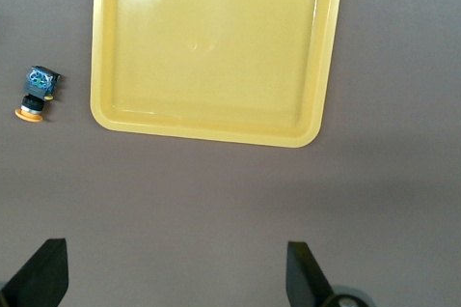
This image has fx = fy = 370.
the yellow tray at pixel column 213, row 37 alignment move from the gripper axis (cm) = 3 to the right, 13 up
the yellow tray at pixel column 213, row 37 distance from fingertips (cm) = 42
